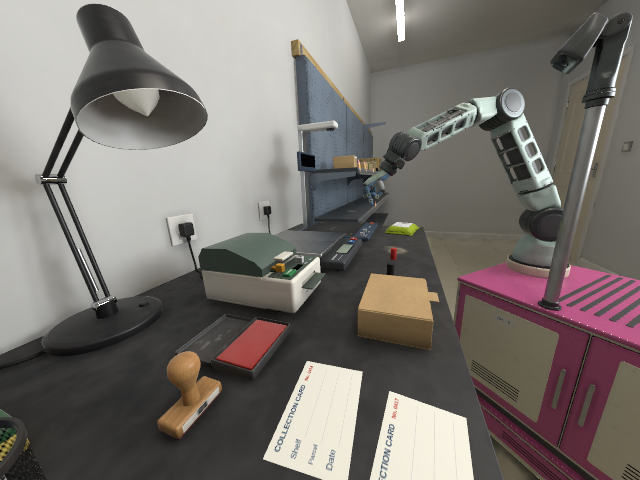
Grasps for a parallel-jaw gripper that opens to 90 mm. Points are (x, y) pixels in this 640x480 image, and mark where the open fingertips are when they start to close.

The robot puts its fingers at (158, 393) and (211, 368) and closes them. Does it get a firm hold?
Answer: Yes

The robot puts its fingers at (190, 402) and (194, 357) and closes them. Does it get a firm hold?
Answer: Yes

